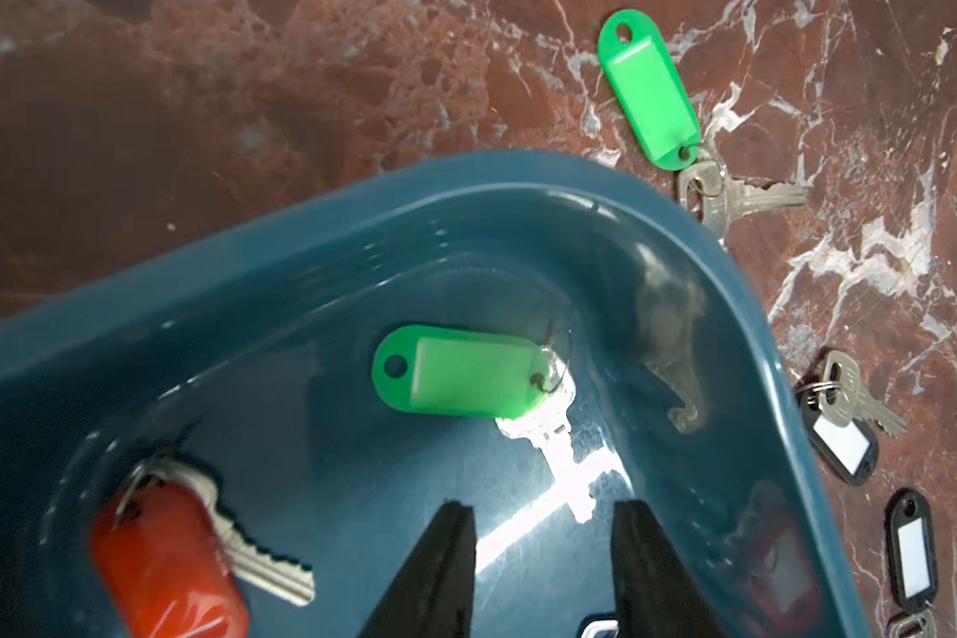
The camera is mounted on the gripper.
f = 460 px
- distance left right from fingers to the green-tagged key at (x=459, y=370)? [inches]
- left by 0.9 in
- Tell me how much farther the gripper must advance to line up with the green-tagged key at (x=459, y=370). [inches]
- 1.4 in
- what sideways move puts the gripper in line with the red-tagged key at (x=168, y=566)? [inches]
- left by 3.5 in
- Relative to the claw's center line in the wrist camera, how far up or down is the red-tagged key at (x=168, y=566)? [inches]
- down by 0.7 in
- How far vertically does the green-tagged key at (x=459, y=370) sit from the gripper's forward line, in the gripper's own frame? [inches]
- up by 0.4 in
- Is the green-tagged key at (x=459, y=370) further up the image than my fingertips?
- yes
